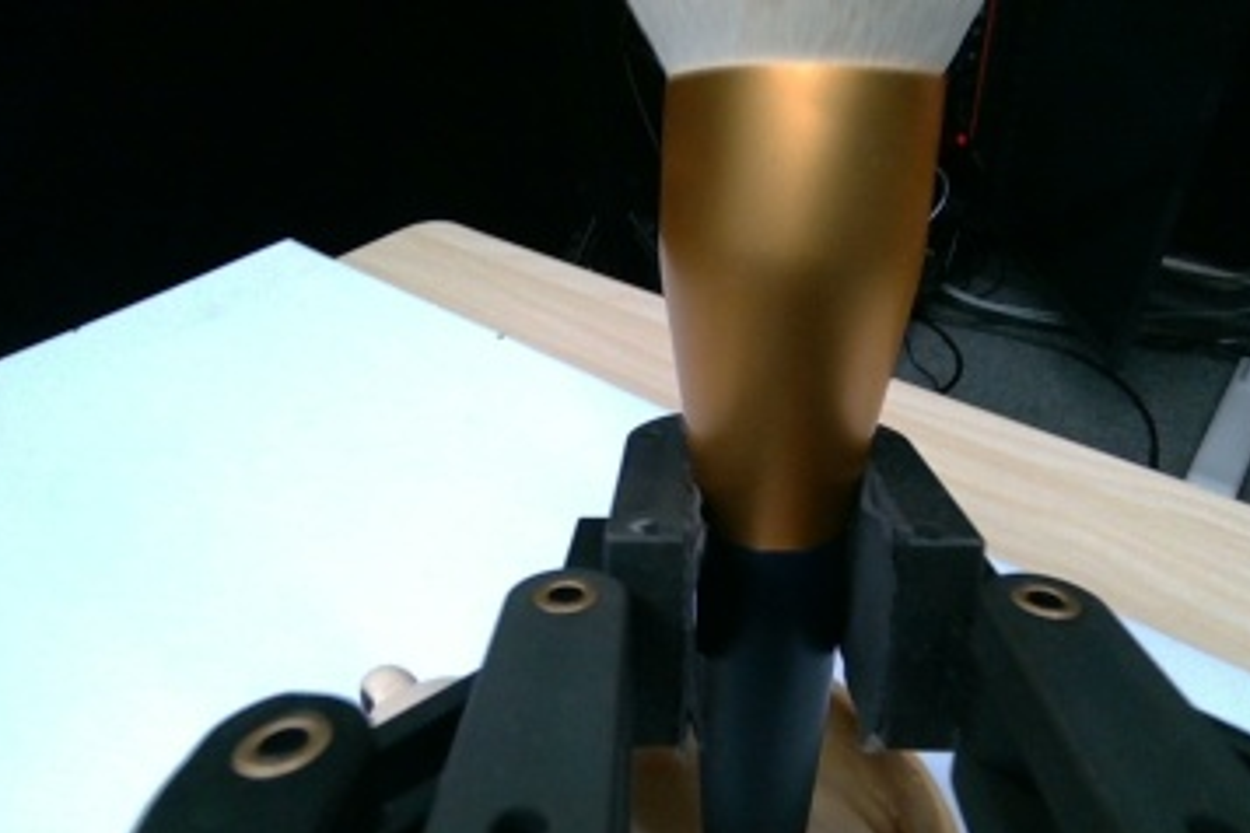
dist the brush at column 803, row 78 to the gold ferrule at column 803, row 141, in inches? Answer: The vector from the brush at column 803, row 78 to the gold ferrule at column 803, row 141 has a length of 0.2 in.
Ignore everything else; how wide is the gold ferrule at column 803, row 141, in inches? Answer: The gold ferrule at column 803, row 141 measures 0.9 in across.
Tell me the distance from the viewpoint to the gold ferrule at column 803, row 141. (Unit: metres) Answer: The range from the camera to the gold ferrule at column 803, row 141 is 0.063 m.
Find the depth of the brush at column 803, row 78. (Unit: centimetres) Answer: The distance between the lens and the brush at column 803, row 78 is 6.1 cm.
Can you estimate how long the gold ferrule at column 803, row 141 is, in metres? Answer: In the real world, the longest dimension of the gold ferrule at column 803, row 141 is about 0.048 m.
